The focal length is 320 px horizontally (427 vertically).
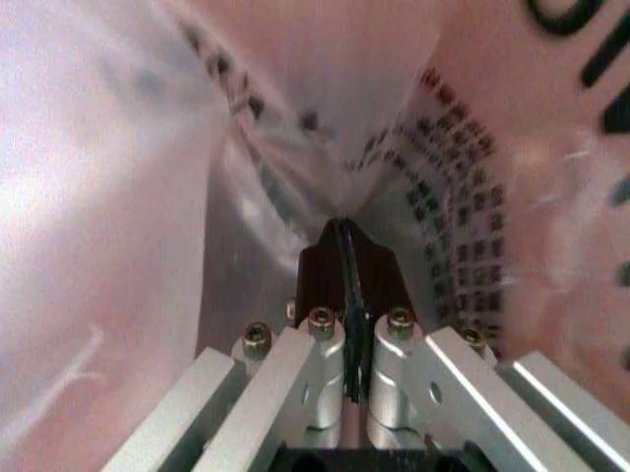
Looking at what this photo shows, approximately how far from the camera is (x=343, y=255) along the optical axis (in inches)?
4.62
